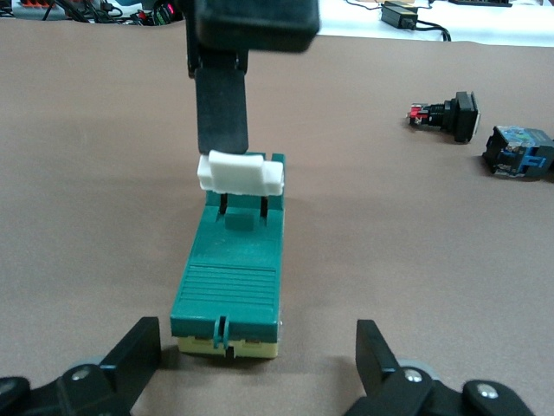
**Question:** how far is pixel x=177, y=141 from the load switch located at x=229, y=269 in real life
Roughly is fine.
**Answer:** around 7 in

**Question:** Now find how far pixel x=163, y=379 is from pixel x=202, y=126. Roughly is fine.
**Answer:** around 4 in

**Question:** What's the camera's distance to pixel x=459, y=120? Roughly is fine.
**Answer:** around 12 in

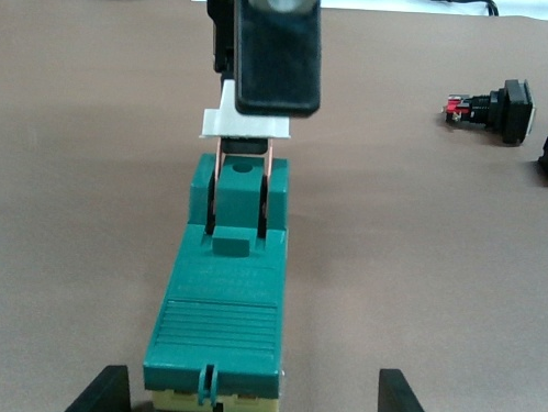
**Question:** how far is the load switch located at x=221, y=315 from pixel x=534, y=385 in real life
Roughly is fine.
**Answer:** around 5 in

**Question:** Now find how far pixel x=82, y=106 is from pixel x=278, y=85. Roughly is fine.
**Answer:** around 11 in

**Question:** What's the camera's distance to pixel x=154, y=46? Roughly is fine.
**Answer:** around 19 in

